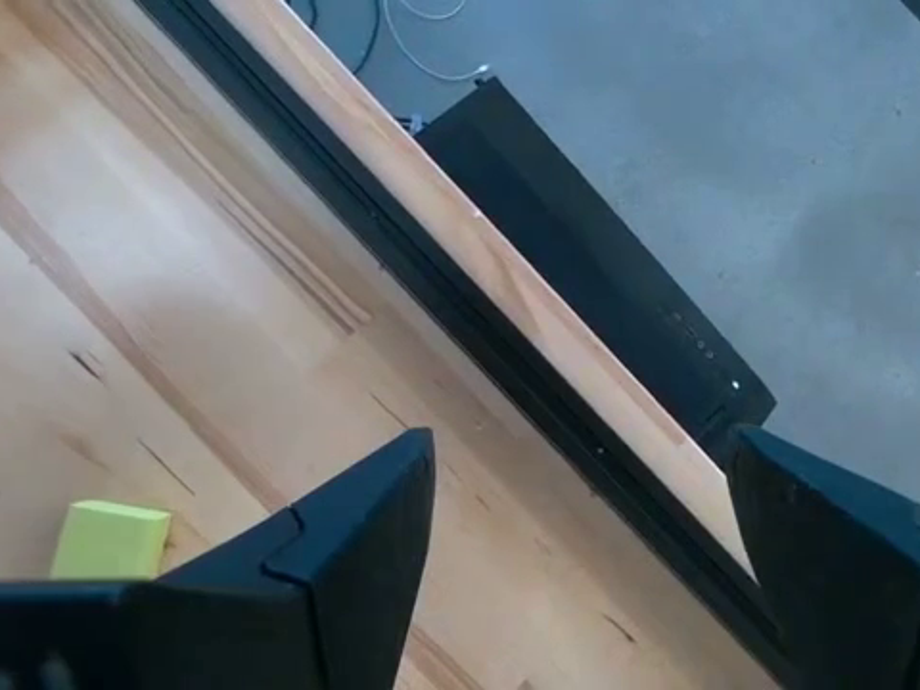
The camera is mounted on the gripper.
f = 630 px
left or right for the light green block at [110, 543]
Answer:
With respect to the fingers, the light green block at [110, 543] is located on the left.
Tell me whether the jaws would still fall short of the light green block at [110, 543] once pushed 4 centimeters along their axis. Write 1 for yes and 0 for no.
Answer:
1
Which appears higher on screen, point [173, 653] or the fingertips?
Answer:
In the photo, the fingertips appear higher than point [173, 653].
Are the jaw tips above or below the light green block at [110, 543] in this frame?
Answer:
In the frame, the jaw tips are above the light green block at [110, 543].
